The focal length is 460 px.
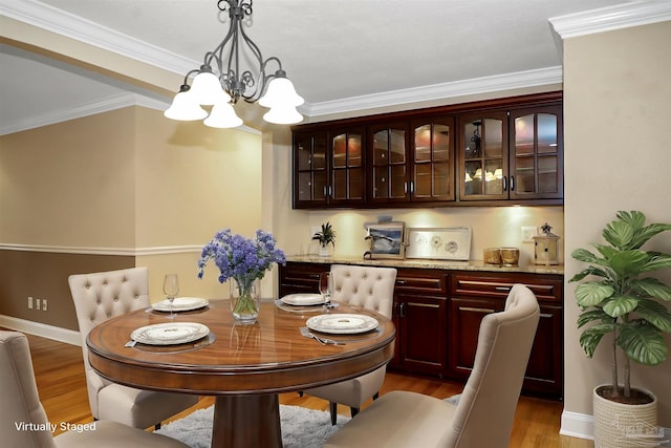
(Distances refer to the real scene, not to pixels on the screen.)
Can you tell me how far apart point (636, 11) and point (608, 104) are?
0.52 m

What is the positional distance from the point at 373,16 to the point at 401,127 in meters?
1.53

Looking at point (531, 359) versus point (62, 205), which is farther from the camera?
point (62, 205)

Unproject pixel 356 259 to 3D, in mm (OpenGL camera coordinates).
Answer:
(200, -332, -4312)

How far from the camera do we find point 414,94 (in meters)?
4.18

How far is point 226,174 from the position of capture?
18.1 feet

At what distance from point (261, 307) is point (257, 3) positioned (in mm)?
1666

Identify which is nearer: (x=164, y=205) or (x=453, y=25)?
(x=453, y=25)

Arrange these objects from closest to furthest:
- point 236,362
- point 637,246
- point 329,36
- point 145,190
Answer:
point 236,362 < point 637,246 < point 329,36 < point 145,190

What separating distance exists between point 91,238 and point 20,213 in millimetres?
1607

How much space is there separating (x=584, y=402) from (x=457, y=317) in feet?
3.43

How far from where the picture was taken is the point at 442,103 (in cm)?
412

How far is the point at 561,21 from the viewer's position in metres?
2.78

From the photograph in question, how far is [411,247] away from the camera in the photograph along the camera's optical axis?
436 centimetres

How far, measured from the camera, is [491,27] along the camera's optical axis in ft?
9.50

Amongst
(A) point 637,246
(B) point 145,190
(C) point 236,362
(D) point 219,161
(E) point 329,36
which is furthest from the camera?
(D) point 219,161

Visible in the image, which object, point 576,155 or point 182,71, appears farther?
point 182,71

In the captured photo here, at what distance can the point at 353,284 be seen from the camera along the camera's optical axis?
9.53ft

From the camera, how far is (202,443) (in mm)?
2684

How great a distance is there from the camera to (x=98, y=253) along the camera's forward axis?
186 inches

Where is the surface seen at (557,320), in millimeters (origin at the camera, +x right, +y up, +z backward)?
(1558, -677, -3250)

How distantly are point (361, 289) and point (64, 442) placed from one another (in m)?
1.71

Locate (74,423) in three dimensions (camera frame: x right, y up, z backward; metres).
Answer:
(-1.69, -1.29, -3.00)
